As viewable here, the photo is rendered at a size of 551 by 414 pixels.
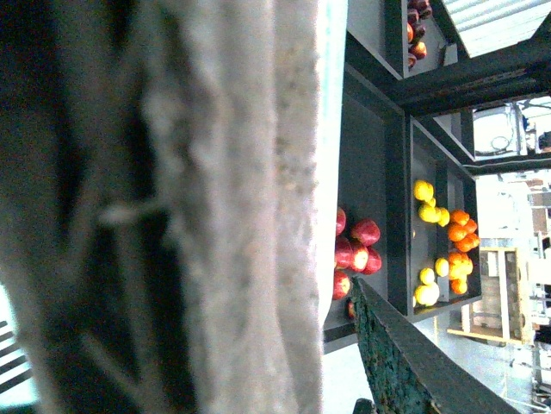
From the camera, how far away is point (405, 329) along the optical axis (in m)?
0.08

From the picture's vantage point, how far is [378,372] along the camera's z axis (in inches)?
3.12

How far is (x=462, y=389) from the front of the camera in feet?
0.20

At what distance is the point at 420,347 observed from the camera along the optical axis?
0.07 meters

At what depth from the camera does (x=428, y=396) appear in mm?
60

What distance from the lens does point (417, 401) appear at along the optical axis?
0.06 metres

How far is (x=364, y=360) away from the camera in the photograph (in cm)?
8.7
